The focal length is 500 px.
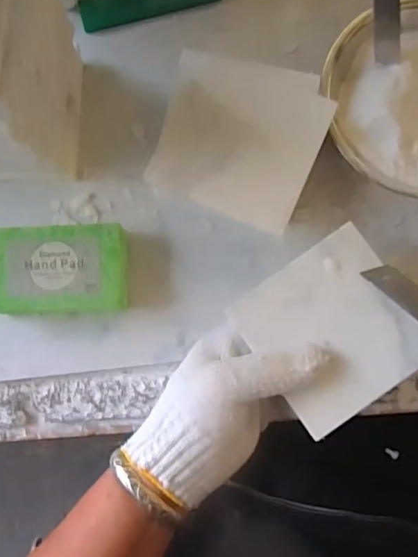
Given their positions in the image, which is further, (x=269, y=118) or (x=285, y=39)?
(x=285, y=39)

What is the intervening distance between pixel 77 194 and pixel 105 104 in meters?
0.076

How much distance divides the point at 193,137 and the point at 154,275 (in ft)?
0.347

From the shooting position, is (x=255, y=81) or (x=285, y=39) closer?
(x=255, y=81)

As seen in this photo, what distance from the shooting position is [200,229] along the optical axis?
1.237 ft

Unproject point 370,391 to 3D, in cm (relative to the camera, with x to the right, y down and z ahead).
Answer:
(10.1, 7.1, 31.5)

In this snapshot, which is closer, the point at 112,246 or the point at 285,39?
the point at 112,246

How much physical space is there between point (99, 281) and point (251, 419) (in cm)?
13.8

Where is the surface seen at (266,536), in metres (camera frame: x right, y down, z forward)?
(0.051, 0.226, 0.441)

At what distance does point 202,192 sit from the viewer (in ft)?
1.082

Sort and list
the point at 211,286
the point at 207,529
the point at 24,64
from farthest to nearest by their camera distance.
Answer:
1. the point at 207,529
2. the point at 211,286
3. the point at 24,64

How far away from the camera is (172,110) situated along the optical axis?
13.45 inches

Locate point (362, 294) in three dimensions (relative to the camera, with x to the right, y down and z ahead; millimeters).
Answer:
(97, 10, 318)

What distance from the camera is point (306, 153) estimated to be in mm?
336

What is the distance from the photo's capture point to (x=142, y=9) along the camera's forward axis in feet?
1.332

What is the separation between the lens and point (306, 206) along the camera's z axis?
0.376m

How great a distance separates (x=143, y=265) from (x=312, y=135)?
0.500ft

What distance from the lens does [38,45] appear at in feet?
0.984

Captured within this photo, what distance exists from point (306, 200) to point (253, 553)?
29.8 cm

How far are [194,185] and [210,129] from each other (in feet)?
0.133

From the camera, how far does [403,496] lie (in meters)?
0.493

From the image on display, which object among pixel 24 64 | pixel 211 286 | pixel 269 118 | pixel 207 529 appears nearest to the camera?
pixel 24 64

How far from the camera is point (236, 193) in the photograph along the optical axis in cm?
33.0
